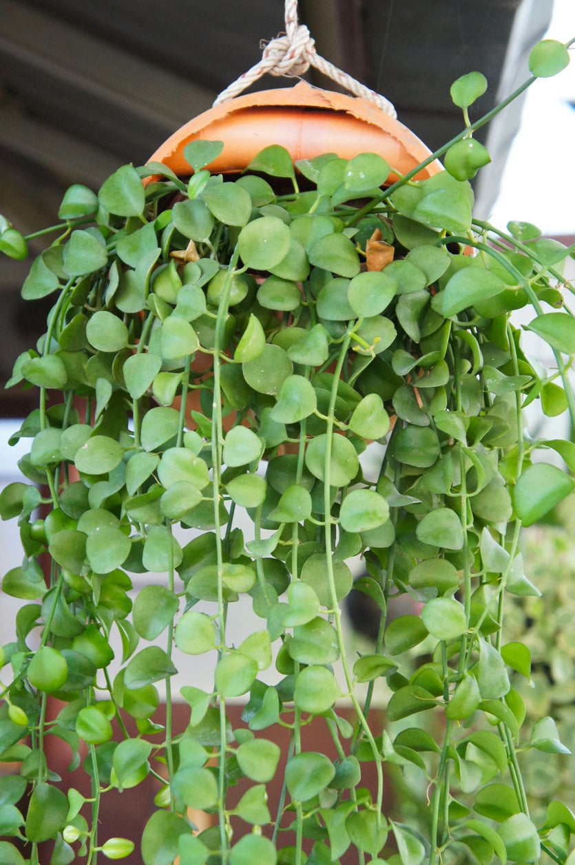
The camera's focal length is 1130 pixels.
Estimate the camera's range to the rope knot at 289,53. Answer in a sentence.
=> The rope knot at 289,53 lies at roughly 0.653 meters from the camera.
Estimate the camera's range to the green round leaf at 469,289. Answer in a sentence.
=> The green round leaf at 469,289 lies at roughly 0.463 meters from the camera.
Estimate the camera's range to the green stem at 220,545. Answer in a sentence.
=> The green stem at 220,545 lies at roughly 0.467 meters from the camera.
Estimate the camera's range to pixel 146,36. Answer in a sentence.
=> Pixel 146,36 lies at roughly 0.884 meters from the camera.
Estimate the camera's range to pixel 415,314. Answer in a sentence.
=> Pixel 415,314 lies at roughly 0.503 meters from the camera.
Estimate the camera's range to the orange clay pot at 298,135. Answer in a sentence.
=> The orange clay pot at 298,135 lies at roughly 0.578 meters from the camera.
